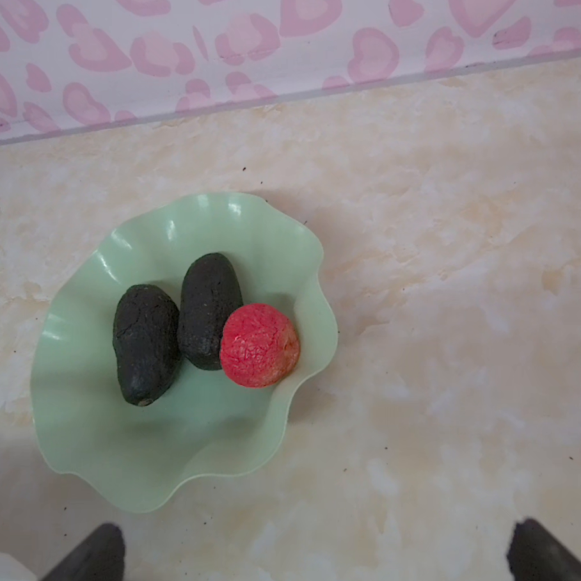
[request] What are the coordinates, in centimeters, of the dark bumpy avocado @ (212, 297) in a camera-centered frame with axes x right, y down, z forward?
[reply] [-7.5, -0.1, 32.2]
